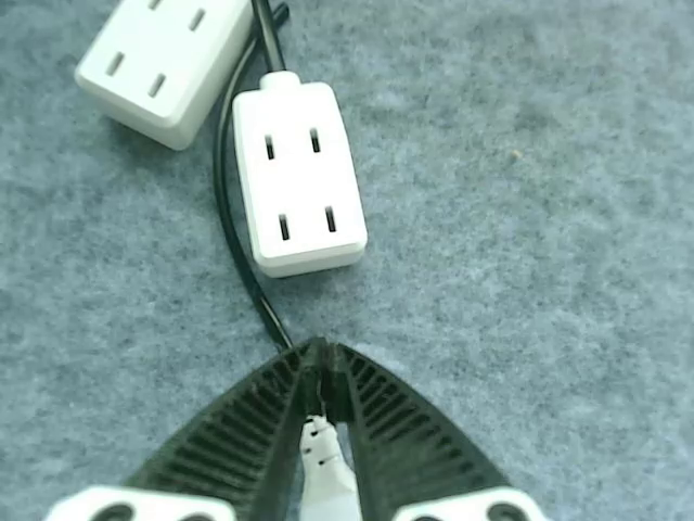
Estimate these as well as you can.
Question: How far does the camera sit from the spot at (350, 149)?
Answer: 150 millimetres, roughly.

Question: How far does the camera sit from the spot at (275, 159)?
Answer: 127 millimetres, roughly.

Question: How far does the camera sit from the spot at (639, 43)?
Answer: 163 millimetres, roughly.

